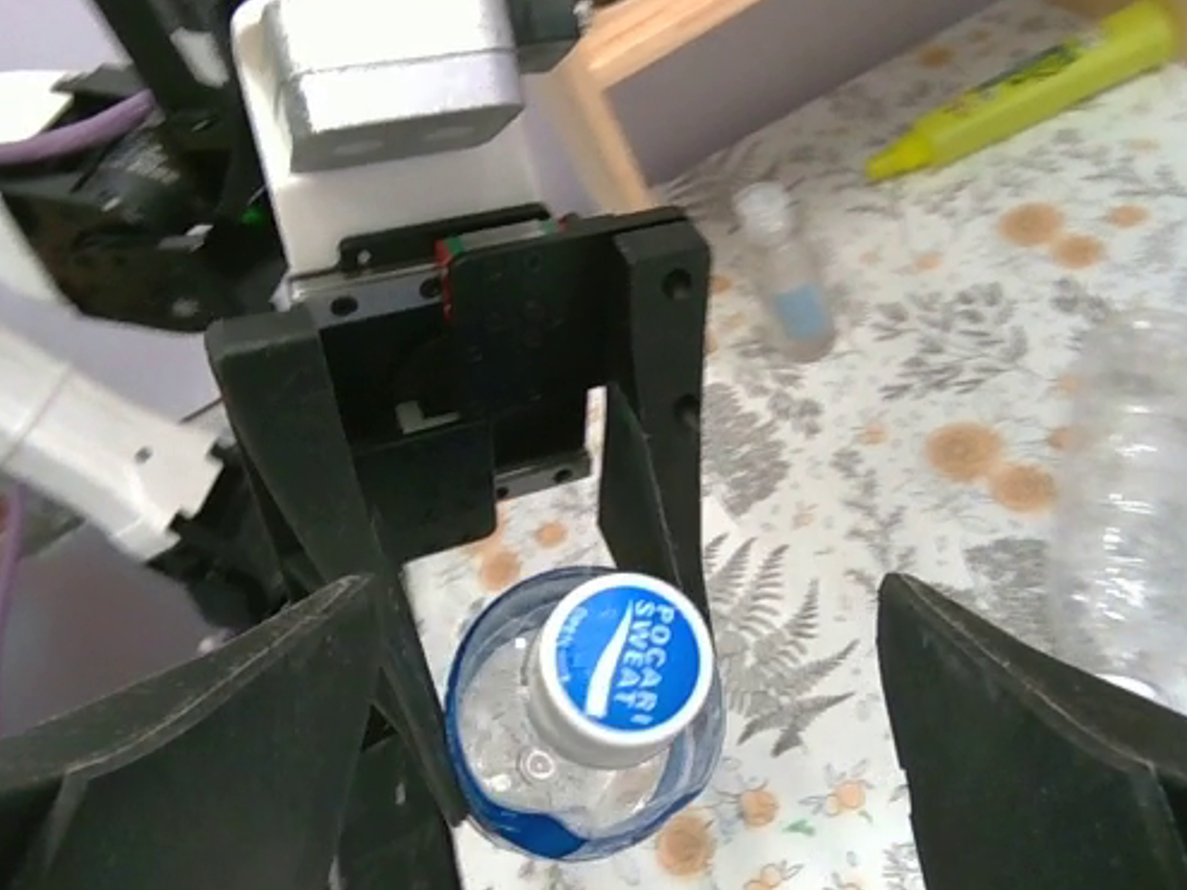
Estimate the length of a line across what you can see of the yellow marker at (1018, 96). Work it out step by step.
Actual size ≈ 3.9 cm
Endpoints: (1007, 73), (1032, 124)
Size in pixels = sqrt((1032 - 1007)^2 + (124 - 73)^2) = 57 px
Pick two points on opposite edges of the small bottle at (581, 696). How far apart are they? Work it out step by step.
Actual size ≈ 6.0 cm
Endpoints: (559, 569), (608, 853)
Size in pixels = sqrt((608 - 559)^2 + (853 - 569)^2) = 288 px
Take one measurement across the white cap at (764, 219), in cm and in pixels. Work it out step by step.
Actual size ≈ 3.4 cm
Endpoints: (764, 183), (764, 245)
Size in pixels = 245 - 183 = 62 px
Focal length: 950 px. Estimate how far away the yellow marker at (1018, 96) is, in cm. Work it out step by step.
Distance = focal length * actual size / size in pixels = 950 * 3.9 / 57 = 65.0 cm
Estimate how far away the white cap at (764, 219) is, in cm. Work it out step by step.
Distance = focal length * actual size / size in pixels = 950 * 3.4 / 62 = 52.1 cm
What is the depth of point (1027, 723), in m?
0.091
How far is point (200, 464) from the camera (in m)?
0.496
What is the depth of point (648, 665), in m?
0.159
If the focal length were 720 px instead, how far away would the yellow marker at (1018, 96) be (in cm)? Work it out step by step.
Distance = focal length * actual size / size in pixels = 720 * 3.9 / 57 = 49.3 cm
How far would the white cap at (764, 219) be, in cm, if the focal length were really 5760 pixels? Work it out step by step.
Distance = focal length * actual size / size in pixels = 5760 * 3.4 / 62 = 315.9 cm
